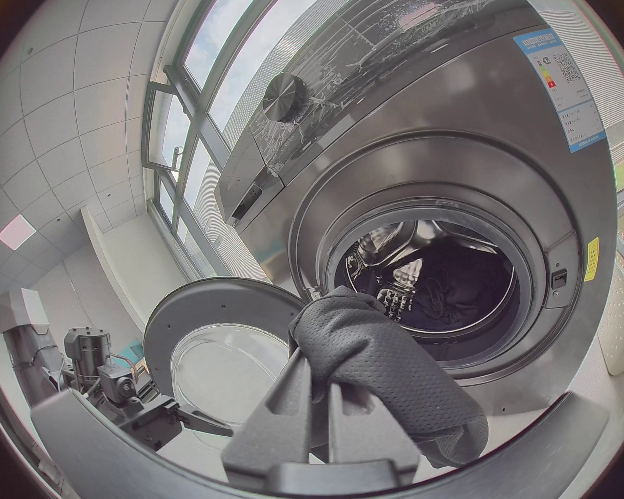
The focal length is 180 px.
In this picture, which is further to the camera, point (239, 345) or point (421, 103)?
point (239, 345)

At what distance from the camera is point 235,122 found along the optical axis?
1.181 metres

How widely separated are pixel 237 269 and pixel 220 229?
0.563 meters

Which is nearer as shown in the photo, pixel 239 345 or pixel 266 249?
pixel 239 345

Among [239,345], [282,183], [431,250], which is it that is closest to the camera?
[282,183]

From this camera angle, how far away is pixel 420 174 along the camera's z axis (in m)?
0.157

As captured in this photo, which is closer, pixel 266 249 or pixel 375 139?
pixel 375 139

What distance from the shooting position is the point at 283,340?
1.082 feet

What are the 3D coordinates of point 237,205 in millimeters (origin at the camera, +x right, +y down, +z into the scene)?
(-142, -83, 324)

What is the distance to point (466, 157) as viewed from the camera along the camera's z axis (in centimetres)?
12.1

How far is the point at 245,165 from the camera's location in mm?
268

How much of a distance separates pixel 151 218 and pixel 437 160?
4793 millimetres

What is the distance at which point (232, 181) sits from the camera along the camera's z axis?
309 millimetres

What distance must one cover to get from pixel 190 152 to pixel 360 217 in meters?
2.323

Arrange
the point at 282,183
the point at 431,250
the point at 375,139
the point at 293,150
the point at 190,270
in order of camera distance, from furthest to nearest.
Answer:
the point at 190,270, the point at 431,250, the point at 282,183, the point at 293,150, the point at 375,139

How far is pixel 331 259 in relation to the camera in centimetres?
27.9

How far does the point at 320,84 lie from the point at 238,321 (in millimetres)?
376

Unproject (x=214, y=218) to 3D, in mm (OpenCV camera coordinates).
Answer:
(-1185, -377, 2034)

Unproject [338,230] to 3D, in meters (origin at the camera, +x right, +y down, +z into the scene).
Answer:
(0.037, -0.026, 0.250)

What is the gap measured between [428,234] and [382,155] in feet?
1.178

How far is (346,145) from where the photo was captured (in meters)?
0.176

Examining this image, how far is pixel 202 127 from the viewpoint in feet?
4.074

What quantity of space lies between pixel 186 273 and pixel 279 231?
389.9 centimetres
